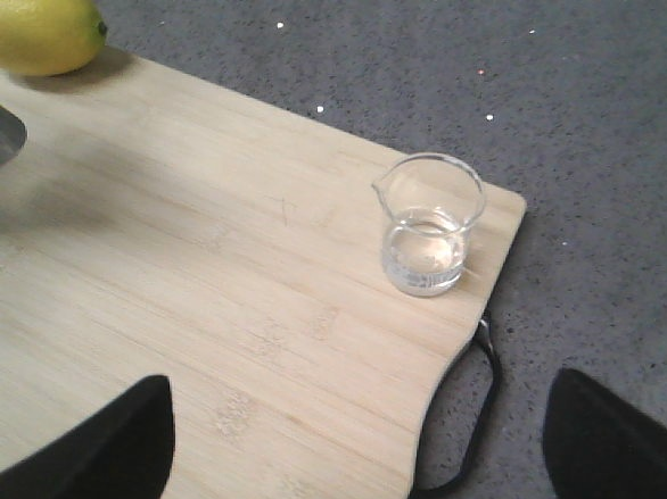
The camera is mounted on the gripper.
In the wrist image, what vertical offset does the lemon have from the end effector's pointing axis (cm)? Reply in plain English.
7.8 cm up in the tool frame.
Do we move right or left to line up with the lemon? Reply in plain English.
left
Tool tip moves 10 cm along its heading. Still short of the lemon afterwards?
Yes.
